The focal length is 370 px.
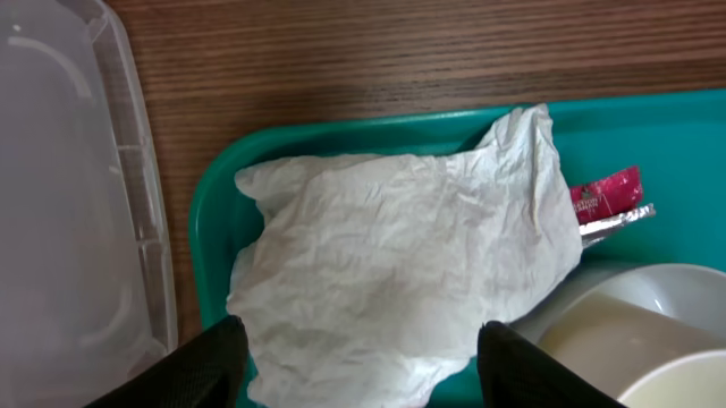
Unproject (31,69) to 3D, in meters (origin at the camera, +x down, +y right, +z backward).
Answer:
(-0.062, -0.154, -0.168)

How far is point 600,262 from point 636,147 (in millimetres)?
62

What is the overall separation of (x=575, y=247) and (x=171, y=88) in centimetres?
19.7

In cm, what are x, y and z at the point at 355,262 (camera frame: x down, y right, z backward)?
(2.3, -0.4, -14.5)

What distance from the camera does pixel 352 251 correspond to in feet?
0.476

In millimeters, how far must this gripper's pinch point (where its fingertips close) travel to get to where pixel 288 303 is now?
57

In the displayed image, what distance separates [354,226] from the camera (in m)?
0.146

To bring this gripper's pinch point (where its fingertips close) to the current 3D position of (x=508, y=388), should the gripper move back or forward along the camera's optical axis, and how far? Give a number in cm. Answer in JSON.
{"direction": "back", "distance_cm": 1.9}

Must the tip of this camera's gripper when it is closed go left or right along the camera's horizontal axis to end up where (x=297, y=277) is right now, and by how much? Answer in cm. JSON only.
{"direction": "left", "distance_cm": 2.5}

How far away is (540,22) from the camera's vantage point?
18.1 centimetres

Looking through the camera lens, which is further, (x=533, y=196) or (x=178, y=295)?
(x=178, y=295)

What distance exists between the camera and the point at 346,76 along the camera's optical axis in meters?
0.181

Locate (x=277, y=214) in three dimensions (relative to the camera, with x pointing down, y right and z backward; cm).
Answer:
(0.4, -3.8, -15.9)

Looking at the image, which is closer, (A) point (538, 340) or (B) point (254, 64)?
(A) point (538, 340)

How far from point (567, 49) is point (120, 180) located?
23.1cm

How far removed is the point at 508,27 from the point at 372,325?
15.6cm

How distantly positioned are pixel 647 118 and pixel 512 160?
0.280 ft

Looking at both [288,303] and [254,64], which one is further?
[254,64]

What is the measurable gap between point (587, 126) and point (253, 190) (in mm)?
167

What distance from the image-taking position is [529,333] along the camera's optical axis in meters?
0.151

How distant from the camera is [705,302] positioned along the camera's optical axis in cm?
15.0

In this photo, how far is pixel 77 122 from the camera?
17.3 cm

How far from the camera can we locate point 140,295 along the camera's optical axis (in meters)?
0.186

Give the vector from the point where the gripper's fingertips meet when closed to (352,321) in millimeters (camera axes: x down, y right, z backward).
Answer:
(12, -4, -49)

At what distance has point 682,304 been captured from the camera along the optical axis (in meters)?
0.153
